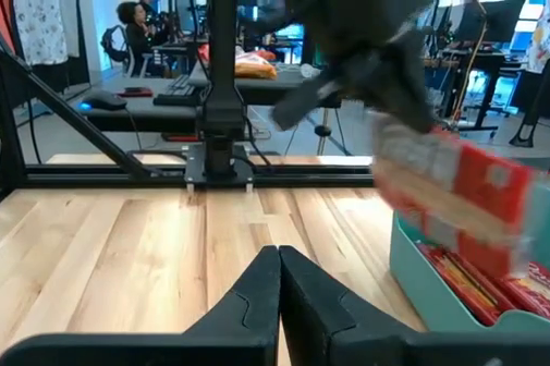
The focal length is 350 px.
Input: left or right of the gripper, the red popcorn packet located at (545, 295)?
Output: right
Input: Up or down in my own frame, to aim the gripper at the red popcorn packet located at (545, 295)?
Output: down
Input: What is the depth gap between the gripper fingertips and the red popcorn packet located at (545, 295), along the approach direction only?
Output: 0.180 metres
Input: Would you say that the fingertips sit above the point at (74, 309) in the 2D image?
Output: yes
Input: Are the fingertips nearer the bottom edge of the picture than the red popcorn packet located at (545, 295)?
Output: no
